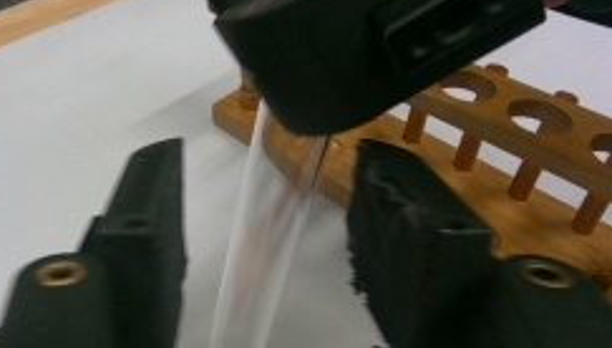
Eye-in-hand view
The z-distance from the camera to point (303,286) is two hundred fifty-eight millimetres.
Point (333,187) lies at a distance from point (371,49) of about two hundred seventeen millimetres.
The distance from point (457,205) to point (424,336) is nineteen millimetres.
